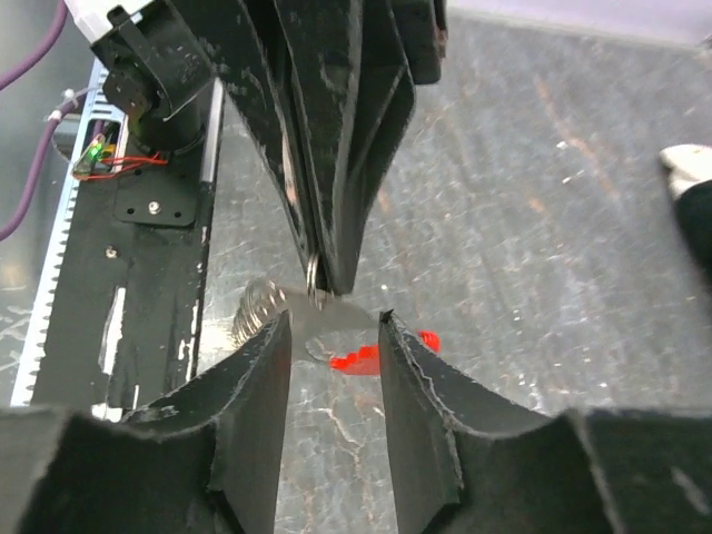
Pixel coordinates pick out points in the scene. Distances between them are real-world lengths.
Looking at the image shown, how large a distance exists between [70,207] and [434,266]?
333mm

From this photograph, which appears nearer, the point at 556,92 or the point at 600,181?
the point at 600,181

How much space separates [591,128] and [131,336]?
1.801ft

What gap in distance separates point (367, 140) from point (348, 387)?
0.29 metres

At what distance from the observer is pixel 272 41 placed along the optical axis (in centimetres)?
12.4

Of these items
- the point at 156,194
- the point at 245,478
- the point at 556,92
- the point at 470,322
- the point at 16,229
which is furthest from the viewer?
the point at 556,92

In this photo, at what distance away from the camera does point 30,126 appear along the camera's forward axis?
0.43 meters

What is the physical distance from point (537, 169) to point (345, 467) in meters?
0.38

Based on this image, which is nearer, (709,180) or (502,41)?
(709,180)

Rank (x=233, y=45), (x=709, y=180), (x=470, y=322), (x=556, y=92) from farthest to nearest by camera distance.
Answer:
(x=556, y=92)
(x=709, y=180)
(x=470, y=322)
(x=233, y=45)

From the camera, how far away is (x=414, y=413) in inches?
3.30

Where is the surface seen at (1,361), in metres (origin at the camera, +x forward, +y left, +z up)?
(0.353, 0.270, -0.072)

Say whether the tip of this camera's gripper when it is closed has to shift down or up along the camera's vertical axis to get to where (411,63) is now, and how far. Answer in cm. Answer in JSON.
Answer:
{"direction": "up", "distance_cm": 8.7}

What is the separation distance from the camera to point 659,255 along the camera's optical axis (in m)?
0.53

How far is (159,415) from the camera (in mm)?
71

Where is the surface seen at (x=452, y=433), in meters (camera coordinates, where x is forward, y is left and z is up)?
(0.062, -0.012, -0.021)

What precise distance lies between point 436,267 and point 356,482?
0.675ft

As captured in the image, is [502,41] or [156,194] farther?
[502,41]

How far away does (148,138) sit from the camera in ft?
1.36

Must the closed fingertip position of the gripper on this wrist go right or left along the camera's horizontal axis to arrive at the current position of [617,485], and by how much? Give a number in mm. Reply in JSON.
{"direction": "right", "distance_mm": 24}

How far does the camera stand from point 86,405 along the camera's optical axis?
355 mm

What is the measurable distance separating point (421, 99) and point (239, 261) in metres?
0.28

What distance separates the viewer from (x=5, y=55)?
17.76 inches

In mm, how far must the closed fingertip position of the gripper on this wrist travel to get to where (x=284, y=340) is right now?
25

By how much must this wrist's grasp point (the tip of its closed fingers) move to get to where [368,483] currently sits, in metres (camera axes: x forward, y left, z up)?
(0.231, -0.017, -0.154)

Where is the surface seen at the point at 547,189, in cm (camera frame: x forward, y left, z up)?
(53.1, -20.9, 8.4)

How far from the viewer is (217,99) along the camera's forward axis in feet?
1.59
